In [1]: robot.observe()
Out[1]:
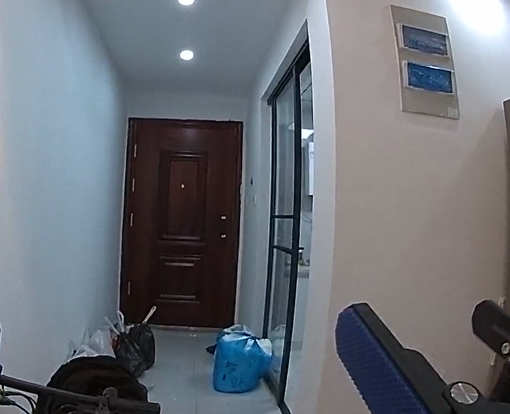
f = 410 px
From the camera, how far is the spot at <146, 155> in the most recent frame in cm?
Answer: 410 centimetres
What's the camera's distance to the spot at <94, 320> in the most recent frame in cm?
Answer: 286 centimetres
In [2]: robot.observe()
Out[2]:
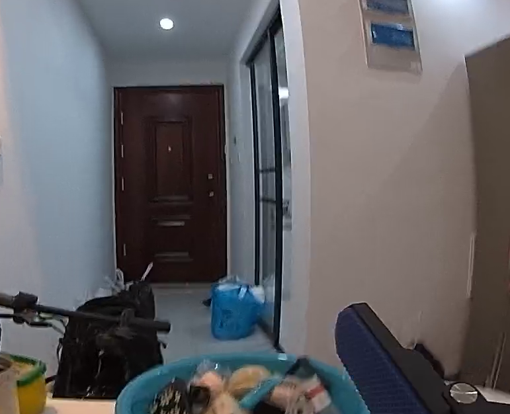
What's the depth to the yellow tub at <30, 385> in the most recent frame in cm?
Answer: 52 centimetres
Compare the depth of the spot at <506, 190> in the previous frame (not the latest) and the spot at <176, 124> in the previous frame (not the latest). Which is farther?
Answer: the spot at <176, 124> in the previous frame (not the latest)
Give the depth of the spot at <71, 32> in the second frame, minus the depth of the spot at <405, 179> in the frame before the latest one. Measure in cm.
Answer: 70 centimetres
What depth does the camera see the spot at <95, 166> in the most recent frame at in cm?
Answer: 316 centimetres
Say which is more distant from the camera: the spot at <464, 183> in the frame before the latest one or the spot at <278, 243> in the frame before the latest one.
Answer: the spot at <278, 243> in the frame before the latest one
